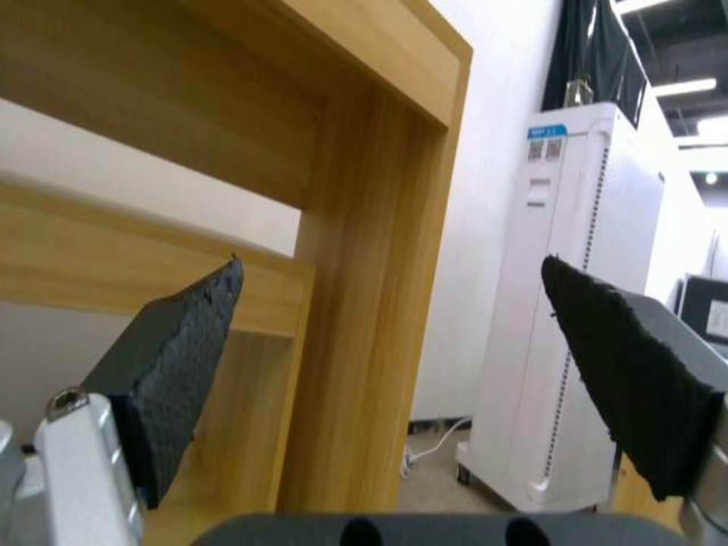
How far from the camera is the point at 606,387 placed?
9.8cm

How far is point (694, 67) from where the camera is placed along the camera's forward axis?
13.498 feet

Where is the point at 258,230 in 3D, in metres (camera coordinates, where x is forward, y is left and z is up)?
(1.051, 0.305, 0.092)

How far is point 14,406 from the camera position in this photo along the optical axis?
75.5 cm

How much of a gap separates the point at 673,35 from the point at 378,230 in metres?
4.837

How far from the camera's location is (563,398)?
1.075 m

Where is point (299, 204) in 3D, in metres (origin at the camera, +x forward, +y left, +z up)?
(0.801, 0.145, 0.114)

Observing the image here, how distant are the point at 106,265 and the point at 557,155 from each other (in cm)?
120.4

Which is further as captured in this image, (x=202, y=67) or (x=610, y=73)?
(x=610, y=73)

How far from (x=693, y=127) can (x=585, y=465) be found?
18.794 feet

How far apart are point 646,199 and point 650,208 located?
45 mm

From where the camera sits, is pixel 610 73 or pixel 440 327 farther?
pixel 610 73

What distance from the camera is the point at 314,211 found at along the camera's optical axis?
765 mm

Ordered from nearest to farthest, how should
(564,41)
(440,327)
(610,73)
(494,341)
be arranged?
(494,341), (440,327), (564,41), (610,73)

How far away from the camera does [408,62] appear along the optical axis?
461mm

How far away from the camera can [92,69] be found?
1.817 ft

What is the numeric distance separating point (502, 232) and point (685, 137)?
5142 millimetres

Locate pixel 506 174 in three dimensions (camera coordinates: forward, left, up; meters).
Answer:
(1.795, -0.695, 0.367)

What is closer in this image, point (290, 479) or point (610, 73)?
point (290, 479)

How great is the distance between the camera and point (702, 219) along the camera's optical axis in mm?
4306

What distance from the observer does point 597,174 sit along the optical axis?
3.480 ft

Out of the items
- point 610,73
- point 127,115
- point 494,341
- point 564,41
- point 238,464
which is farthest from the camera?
point 610,73

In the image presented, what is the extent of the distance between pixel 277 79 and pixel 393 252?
367 mm
